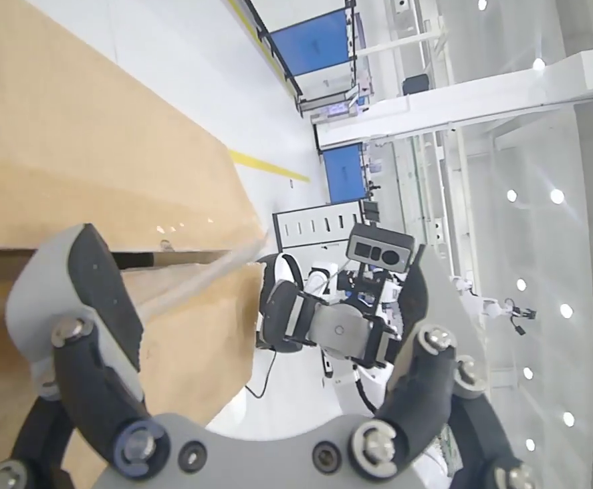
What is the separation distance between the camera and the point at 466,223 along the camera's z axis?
26.946ft

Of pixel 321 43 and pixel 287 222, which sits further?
pixel 321 43

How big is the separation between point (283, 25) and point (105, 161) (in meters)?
4.230

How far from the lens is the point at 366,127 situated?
22.742 ft

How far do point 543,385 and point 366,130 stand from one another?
21.068 ft

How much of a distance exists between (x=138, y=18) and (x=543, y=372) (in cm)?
875.9

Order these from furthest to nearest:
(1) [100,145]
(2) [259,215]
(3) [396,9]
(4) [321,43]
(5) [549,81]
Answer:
(3) [396,9] → (5) [549,81] → (4) [321,43] → (2) [259,215] → (1) [100,145]

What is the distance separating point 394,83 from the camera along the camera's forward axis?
7.323 meters

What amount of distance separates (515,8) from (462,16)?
103.8cm

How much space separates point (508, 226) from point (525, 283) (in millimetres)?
1269

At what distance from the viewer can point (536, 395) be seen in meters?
7.021

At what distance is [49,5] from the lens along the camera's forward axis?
36.17 inches

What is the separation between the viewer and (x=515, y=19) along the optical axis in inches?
259.12

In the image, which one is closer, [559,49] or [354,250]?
[354,250]

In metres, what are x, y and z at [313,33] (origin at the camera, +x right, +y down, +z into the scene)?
(0.212, -2.603, 3.827)

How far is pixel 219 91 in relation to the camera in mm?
2364

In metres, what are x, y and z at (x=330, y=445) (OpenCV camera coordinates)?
(0.006, 0.039, 0.063)

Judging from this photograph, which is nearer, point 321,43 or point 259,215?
point 259,215

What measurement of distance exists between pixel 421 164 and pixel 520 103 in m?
2.579

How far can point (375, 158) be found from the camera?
873.9cm

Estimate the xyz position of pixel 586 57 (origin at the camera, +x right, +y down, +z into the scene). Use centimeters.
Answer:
(489.0, -312.7, 529.6)

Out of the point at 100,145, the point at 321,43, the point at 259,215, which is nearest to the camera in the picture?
the point at 100,145

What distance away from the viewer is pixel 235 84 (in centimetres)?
272.7
